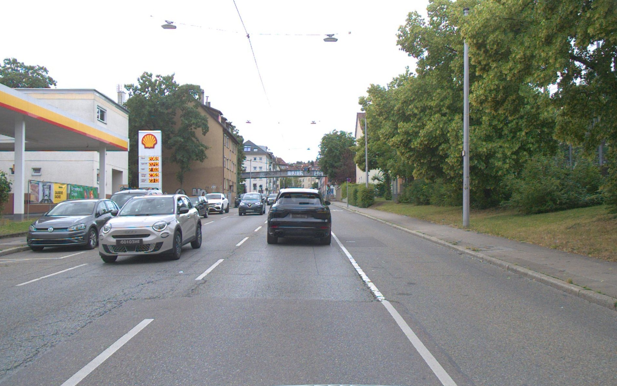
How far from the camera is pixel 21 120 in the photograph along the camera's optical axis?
24206mm

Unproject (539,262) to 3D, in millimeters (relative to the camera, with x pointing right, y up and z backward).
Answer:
(4814, -1383, -10890)

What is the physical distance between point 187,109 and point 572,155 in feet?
165

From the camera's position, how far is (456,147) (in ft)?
76.6

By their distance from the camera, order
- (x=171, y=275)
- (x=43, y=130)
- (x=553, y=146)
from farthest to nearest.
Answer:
(x=43, y=130)
(x=553, y=146)
(x=171, y=275)

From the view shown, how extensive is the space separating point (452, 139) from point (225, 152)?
51096mm

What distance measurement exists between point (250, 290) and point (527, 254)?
7.14m

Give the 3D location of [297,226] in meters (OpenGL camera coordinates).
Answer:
(-0.32, -0.91, -15.05)

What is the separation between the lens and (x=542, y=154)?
914 inches

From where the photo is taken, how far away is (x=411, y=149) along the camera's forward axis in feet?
86.2

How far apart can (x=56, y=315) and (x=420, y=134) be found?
66.7 ft

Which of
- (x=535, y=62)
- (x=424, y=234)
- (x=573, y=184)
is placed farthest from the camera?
(x=573, y=184)

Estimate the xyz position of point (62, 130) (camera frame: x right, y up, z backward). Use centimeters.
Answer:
(-1373, 335, -2951)

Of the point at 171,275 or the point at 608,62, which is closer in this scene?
the point at 171,275

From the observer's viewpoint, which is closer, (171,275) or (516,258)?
(171,275)

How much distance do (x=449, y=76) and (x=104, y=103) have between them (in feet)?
108

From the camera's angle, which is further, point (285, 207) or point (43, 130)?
point (43, 130)

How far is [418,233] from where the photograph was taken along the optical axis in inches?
778

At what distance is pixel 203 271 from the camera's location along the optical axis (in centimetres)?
1044

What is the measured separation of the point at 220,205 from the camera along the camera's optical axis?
41178 millimetres

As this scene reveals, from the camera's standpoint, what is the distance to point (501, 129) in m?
25.5

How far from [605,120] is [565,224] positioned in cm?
379

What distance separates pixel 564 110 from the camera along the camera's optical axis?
16887 mm
